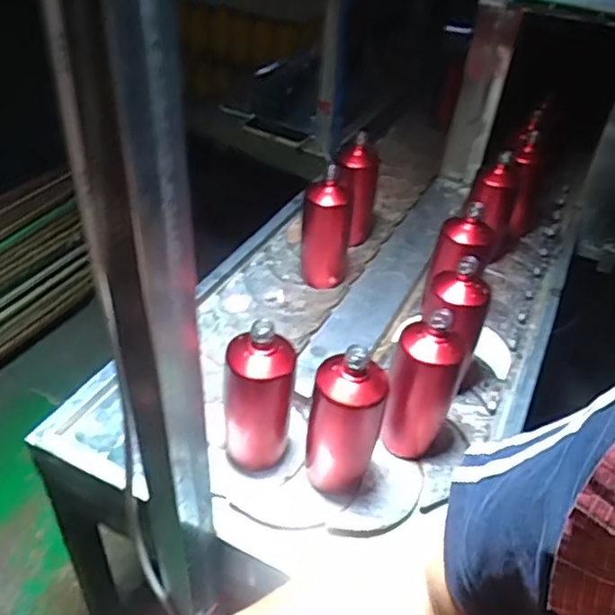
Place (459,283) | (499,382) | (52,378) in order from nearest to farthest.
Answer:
(459,283) → (499,382) → (52,378)

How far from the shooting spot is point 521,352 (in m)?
1.003

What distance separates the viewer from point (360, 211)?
3.856 feet

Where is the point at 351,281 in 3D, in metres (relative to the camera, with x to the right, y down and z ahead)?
(0.077, -0.045, 1.102)

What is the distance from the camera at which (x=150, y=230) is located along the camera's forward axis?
394 mm

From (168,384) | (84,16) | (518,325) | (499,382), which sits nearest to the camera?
(84,16)

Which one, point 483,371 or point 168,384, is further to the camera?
point 483,371

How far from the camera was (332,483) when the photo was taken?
74.3cm

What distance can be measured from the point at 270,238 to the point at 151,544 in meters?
0.656

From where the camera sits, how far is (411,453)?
2.629ft

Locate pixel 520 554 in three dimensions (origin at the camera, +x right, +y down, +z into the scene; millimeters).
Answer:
(92, 107, 272)

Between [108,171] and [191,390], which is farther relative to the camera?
[191,390]

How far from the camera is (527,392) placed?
90.7 centimetres

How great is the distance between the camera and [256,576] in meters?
0.714

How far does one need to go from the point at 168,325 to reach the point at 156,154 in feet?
0.423

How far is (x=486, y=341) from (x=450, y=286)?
10.01 inches

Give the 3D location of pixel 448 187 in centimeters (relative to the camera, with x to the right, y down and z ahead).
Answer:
(31.7, -27.1, 141.6)

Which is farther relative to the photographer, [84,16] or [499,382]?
[499,382]

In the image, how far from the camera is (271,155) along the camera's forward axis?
1622 millimetres

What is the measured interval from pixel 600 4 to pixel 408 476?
0.978 meters

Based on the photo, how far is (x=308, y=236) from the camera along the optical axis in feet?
3.588

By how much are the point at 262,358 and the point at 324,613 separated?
29.8cm

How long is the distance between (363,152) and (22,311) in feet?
3.291
